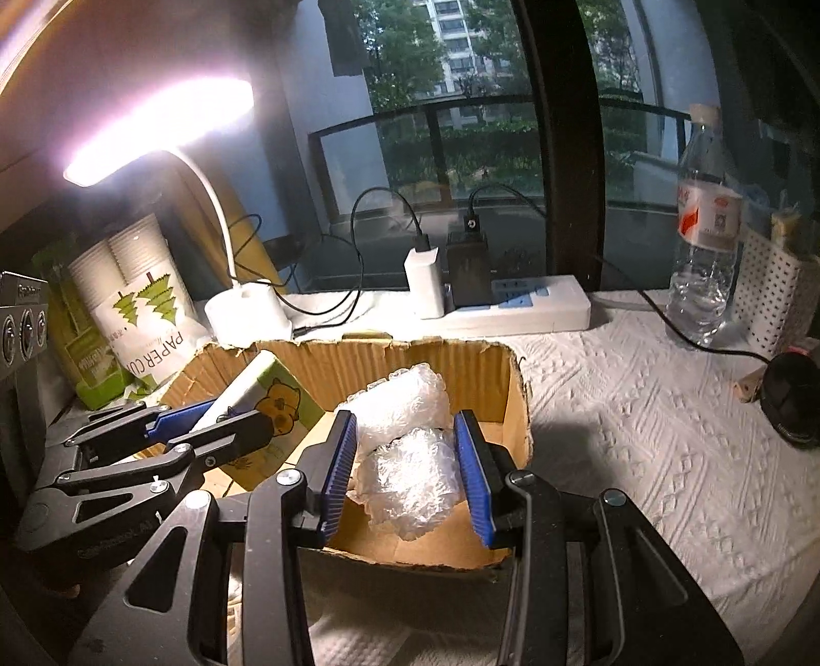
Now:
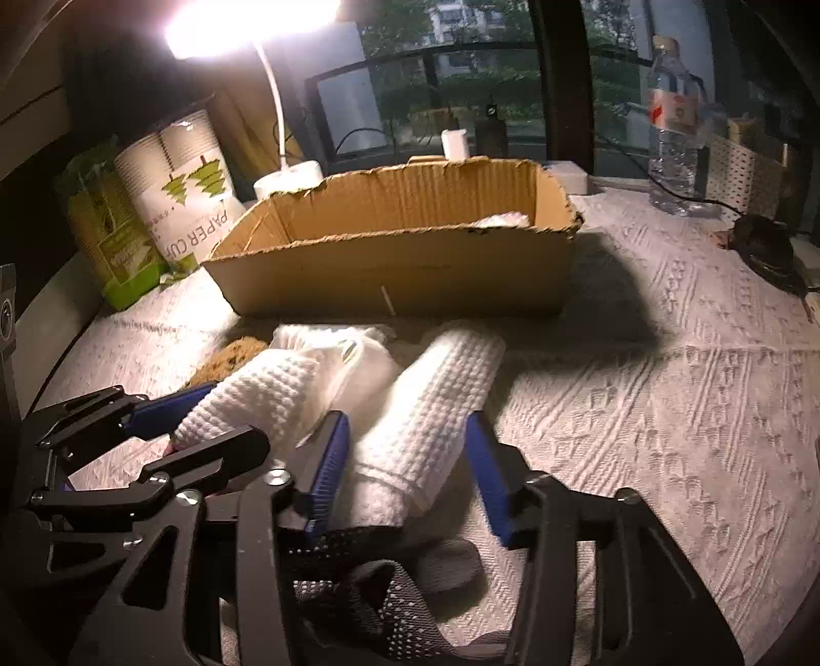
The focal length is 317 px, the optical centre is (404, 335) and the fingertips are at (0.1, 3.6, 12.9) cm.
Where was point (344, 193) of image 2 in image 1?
[276, 360]
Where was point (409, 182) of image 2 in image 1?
[345, 359]
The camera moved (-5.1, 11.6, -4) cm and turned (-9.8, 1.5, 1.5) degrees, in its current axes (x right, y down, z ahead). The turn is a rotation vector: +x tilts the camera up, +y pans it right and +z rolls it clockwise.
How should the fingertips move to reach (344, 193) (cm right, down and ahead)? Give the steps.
In image 1: (276, 360)
Lens distortion: too large to triangulate
Estimated depth ≈ 27.2 cm
Right of the camera ≈ -5.7 cm
Down from the camera ≈ -13.3 cm
Offset = (right, down, depth) - fingertips = (-5.7, -13.3, 27.2) - (0.1, 3.6, 12.9) = (-5.8, -16.9, 14.3) cm
Would the fingertips close on that exact spot? no
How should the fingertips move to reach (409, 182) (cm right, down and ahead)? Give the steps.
In image 1: (345, 359)
Lens distortion: too large to triangulate
Estimated depth ≈ 25.5 cm
Right of the camera ≈ 0.4 cm
Down from the camera ≈ -13.4 cm
Offset = (right, down, depth) - fingertips = (0.4, -13.4, 25.5) - (0.1, 3.6, 12.9) = (0.3, -17.0, 12.6) cm
Would the fingertips close on that exact spot? no
